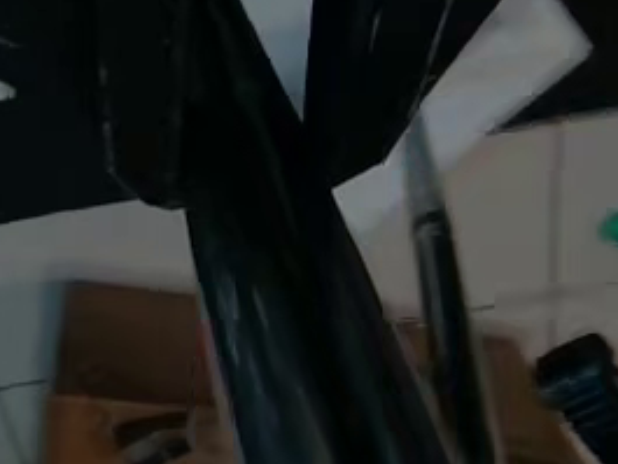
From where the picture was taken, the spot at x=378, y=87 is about 9.4 centimetres away.
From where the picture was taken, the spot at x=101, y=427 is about 82.8 centimetres away.
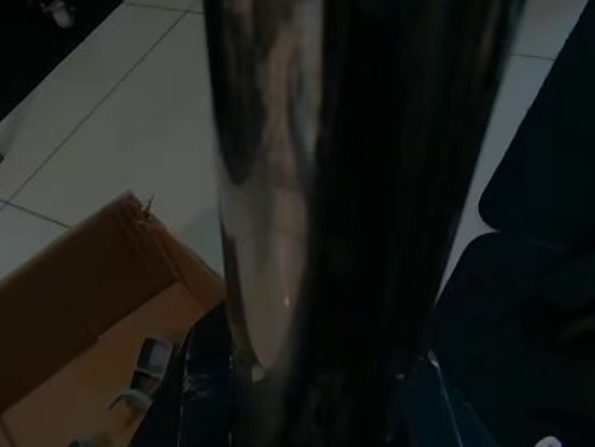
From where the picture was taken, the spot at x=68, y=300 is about 76.0 centimetres away.
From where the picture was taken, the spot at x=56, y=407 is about 76.2 centimetres away.
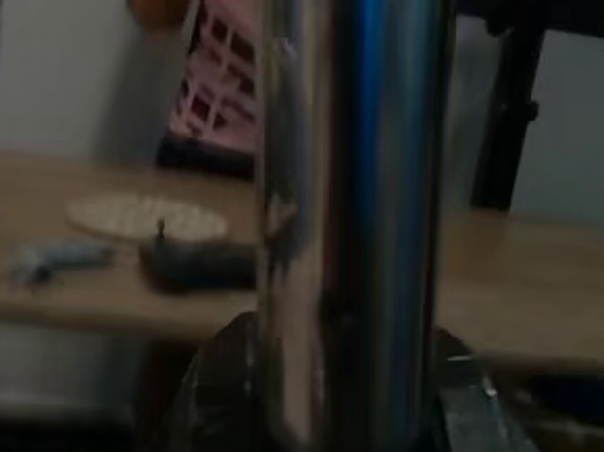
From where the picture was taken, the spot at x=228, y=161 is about 113.7 centimetres away.
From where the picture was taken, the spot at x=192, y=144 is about 115.3 centimetres away.
